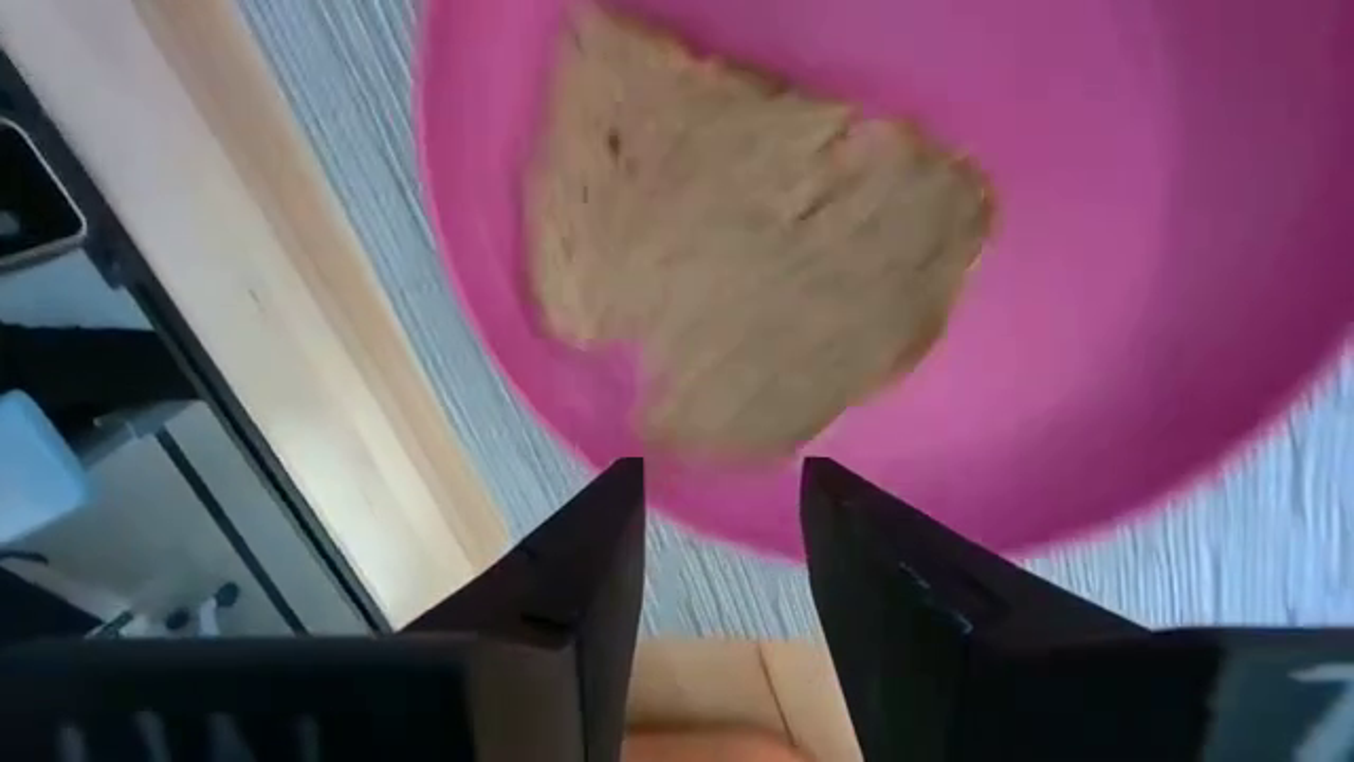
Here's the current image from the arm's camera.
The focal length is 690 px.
direction to move the round pink plate seen at 1185,382 to reach the brown toast slice, left or right: left
In image terms, the vertical direction the brown toast slice must move to reach the round pink plate seen at 1185,382 is down.
